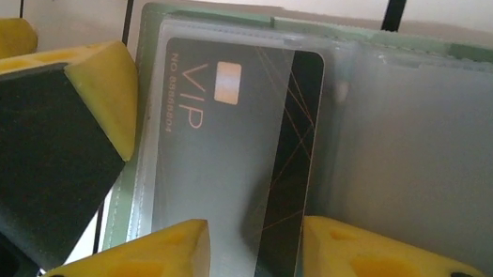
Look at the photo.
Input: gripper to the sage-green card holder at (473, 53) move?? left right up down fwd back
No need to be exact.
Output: right 4cm, up 5cm, forward 0cm
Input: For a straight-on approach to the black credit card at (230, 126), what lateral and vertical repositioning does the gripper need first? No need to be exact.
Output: left 1cm, up 2cm
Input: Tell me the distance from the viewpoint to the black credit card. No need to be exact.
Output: roughly 11cm
